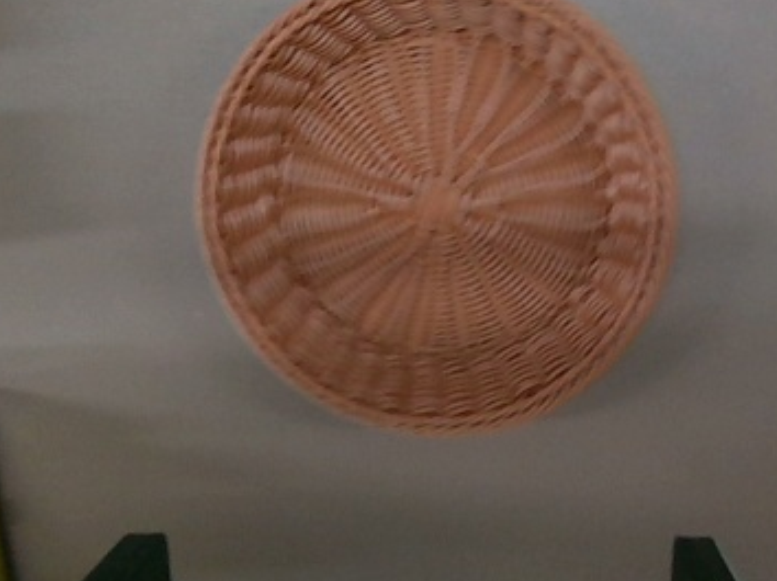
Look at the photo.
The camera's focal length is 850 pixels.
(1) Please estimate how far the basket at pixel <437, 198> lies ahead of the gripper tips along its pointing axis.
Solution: 409mm
